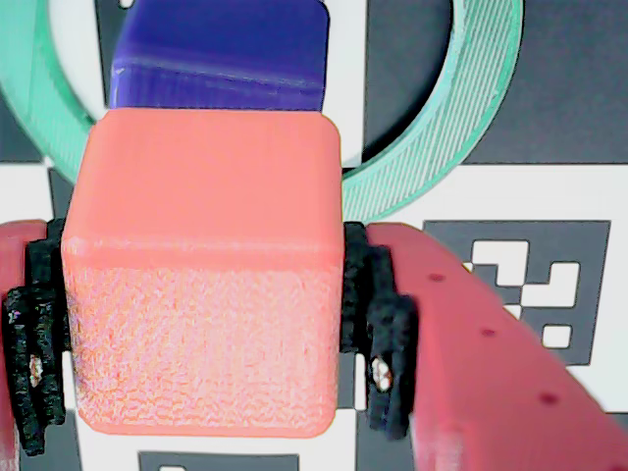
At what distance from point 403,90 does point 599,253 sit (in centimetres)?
9.9

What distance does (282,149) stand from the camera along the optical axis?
0.117 metres

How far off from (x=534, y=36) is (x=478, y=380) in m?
0.158

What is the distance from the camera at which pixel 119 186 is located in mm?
107

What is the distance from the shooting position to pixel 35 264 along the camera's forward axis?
11.0 cm

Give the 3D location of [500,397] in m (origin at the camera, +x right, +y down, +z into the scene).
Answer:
(0.021, 0.022, 0.083)

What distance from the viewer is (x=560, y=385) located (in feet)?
0.278

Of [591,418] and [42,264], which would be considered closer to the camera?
[591,418]

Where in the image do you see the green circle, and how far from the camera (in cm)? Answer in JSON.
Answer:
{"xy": [481, 108], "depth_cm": 21.4}

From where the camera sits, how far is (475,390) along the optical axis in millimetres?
84

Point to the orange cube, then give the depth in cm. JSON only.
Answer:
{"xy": [202, 276], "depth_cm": 10.3}

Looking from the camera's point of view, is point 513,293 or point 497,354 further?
point 513,293

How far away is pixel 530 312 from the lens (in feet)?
0.828

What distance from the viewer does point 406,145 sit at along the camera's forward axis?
219 millimetres

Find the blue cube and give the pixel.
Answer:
(221, 54)

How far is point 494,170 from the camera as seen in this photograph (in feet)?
0.750

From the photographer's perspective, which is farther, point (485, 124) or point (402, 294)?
point (485, 124)

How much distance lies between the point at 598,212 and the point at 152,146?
0.178 metres

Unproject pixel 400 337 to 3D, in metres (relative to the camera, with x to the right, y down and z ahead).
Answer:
(0.010, 0.017, 0.100)
